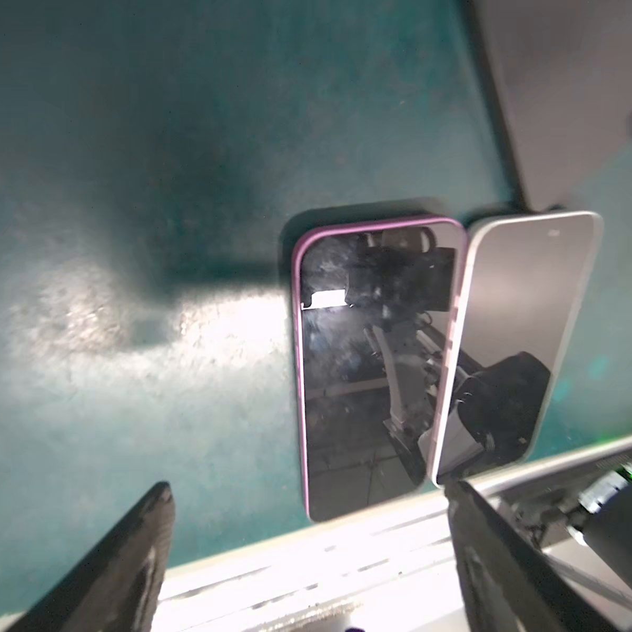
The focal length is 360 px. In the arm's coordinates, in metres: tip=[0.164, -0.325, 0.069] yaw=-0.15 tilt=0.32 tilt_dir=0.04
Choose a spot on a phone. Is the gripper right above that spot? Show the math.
Phone: at (375, 273)
Where the gripper would land: (257, 369)
Error right in the picture ~ 0.048 m
Error up in the picture ~ 0.038 m
Picture right, in the arm's axes = (cos(yaw), sin(yaw)) = (cos(-0.15), sin(-0.15)) = (0.989, -0.149)
Picture up, in the arm's axes = (-sin(yaw), cos(yaw)) = (0.149, 0.989)
Move = error right * picture right + error up * picture up = 0.048 * (0.989, -0.149) + 0.038 * (0.149, 0.989) = (0.053, 0.030) m
New position = tip + move = (0.164, -0.325) + (0.053, 0.030) = (0.217, -0.295) m
Distance to move = sqrt(0.053**2 + 0.030**2) = 0.061 m
Lined up (within 0.02 m)? 0.061 >= 0.02, so no
